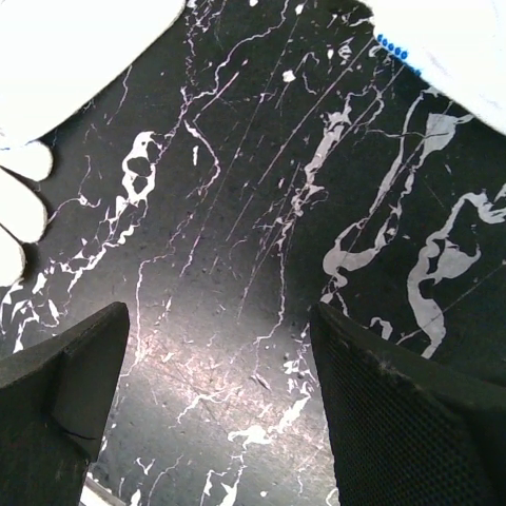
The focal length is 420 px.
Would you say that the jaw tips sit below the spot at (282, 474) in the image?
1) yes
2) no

2

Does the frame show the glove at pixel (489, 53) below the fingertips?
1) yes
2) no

2

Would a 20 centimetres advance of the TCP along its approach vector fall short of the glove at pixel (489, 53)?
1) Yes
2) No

2

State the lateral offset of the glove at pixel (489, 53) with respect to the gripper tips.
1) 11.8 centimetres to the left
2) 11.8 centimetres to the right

2

